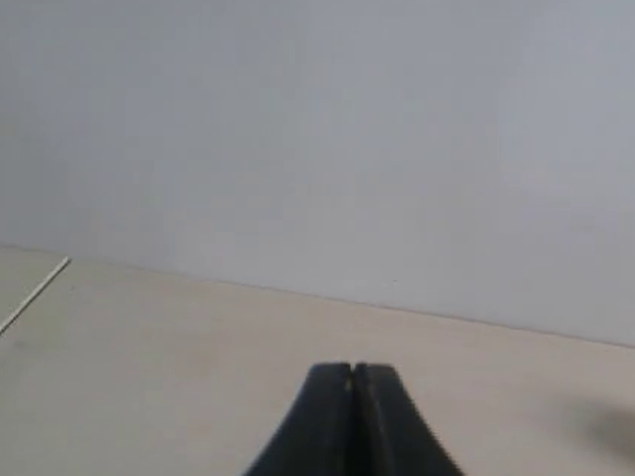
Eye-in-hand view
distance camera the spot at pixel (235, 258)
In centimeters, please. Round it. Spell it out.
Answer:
Seventy-eight centimetres
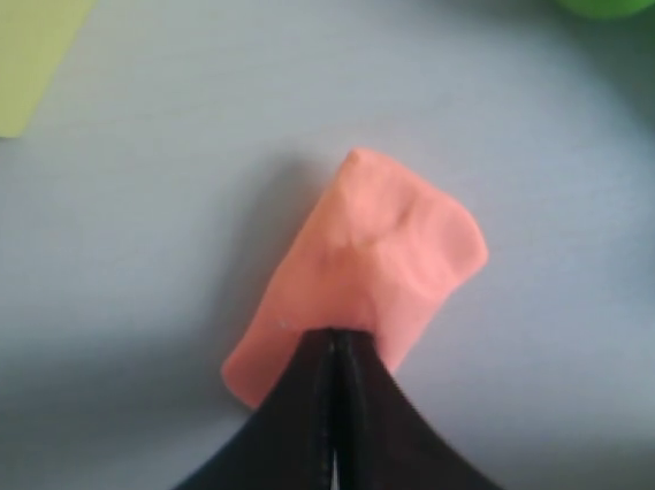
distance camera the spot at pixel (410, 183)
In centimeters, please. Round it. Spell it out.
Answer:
Twelve centimetres
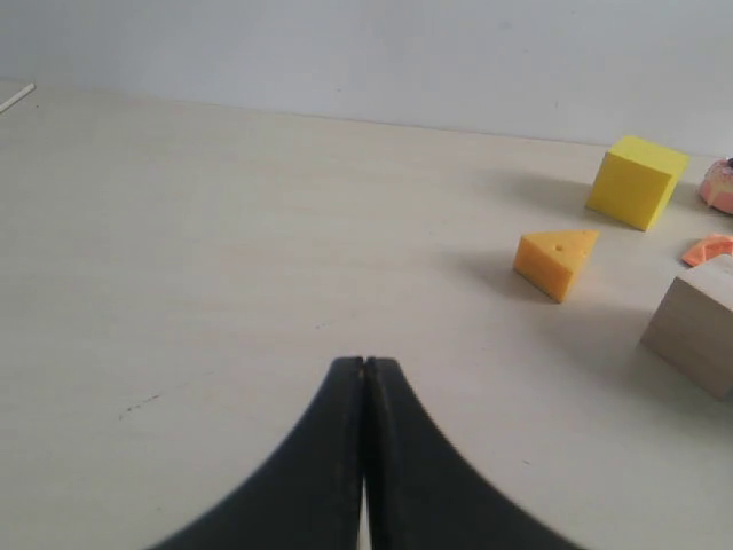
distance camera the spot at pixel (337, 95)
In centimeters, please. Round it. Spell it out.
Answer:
Sixty-six centimetres
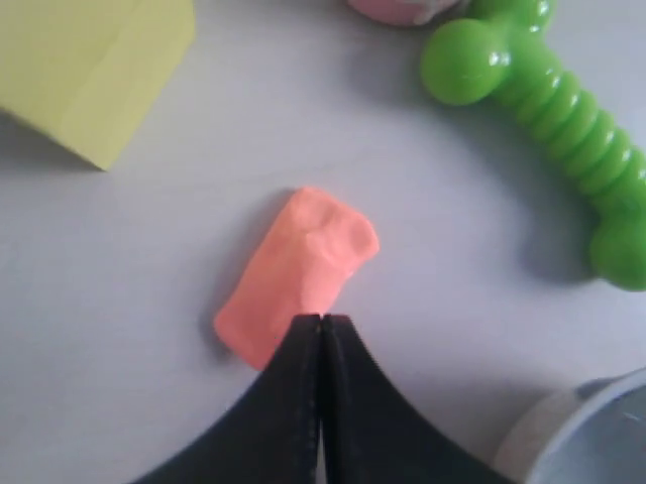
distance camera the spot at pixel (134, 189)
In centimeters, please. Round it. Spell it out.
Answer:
Eighteen centimetres
